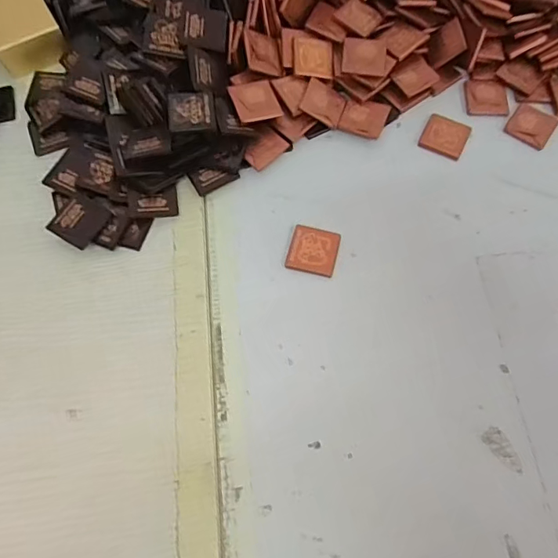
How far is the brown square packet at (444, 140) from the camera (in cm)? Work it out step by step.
Opposite edges: (423, 128), (465, 145)
Actual span ≈ 3.6 cm
Span in the image = √((465 − 423)² + (145 − 128)²) = 45 px
Focal length ≈ 490 px
Depth = focal length × actual span / span in the image = 490 × 3.6 / 45 = 39.2 cm
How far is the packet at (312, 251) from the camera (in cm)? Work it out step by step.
Opposite edges: (288, 246), (337, 257)
Actual span ≈ 3.5 cm
Span in the image = √((337 − 288)² + (257 − 246)²) = 50 px
Depth = focal length × actual span / span in the image = 490 × 3.5 / 50 = 34.3 cm
